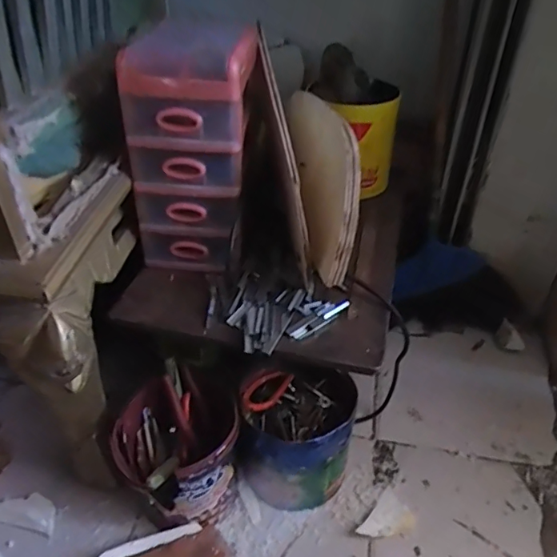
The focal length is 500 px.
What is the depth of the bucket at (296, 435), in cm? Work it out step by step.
Edge pixels: (294, 362), (294, 510)
Actual span ≈ 19.7 cm
Span in the image = 510 − 362 = 148 px
Distance = focal length × actual span ÷ span in the image = 500 × 19.7 ÷ 148 = 66.6 cm
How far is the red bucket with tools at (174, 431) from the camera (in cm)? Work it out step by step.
Edge pixels: (172, 357), (172, 526)
Actual span ≈ 21.1 cm
Span in the image = 526 − 357 = 169 px
Distance = focal length × actual span ÷ span in the image = 500 × 21.1 ÷ 169 = 62.4 cm
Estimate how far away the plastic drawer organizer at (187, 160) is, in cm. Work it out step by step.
Edge pixels: (190, 21), (165, 268)
Actual span ≈ 31.3 cm
Span in the image = √((190 − 165)² + (268 − 21)²) = 248 px
Distance = focal length × actual span ÷ span in the image = 500 × 31.3 ÷ 248 = 63.1 cm
